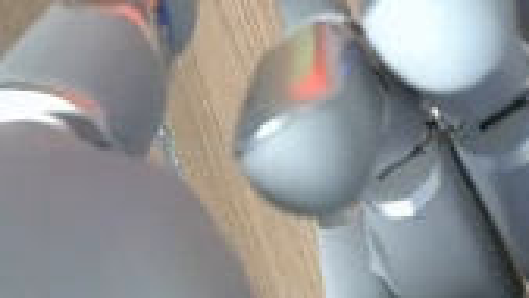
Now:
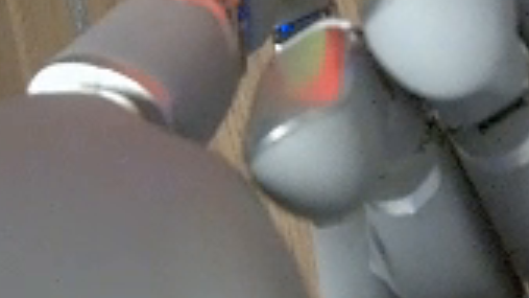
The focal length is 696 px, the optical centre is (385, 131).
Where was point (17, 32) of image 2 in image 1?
out of view
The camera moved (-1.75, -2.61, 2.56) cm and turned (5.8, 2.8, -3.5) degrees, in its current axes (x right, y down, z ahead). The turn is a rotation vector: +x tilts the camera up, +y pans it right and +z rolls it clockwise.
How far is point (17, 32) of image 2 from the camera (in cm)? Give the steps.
Same point in image 1: out of view, so can't triangulate
Depth by eye ≈ 45.5 cm
